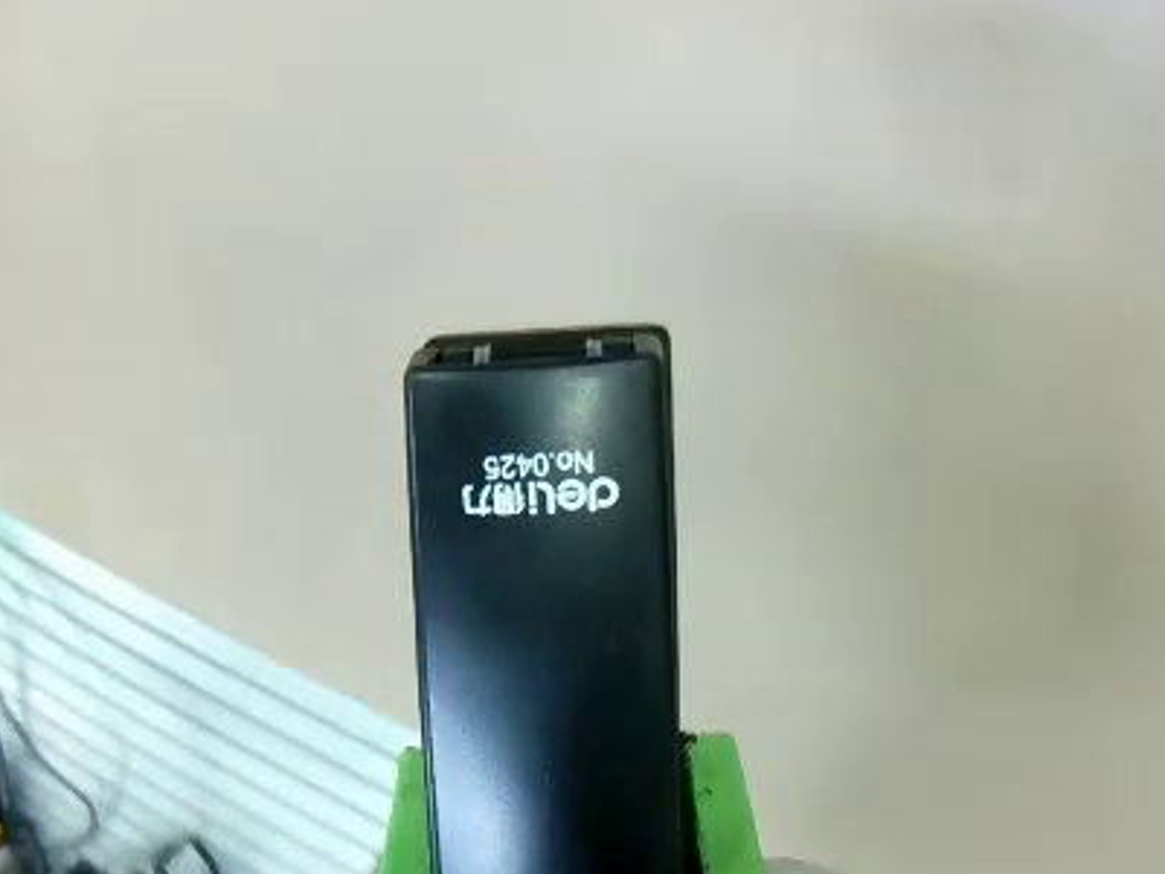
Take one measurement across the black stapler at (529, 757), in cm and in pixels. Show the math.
True size ≈ 2.7 cm
Opposite edges: (429, 761), (682, 752)
Apparent size = √((682 - 429)² + (761 - 752)²) = 253 px
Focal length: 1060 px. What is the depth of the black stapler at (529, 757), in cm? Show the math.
Depth = focal length × true size / apparent size = 1060 × 2.7 / 253 = 11.3 cm
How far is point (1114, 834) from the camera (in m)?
0.302
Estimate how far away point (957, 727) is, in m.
0.312
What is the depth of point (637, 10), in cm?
25.7
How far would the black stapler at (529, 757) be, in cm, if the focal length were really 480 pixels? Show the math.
Depth = focal length × true size / apparent size = 480 × 2.7 / 253 = 5.1 cm
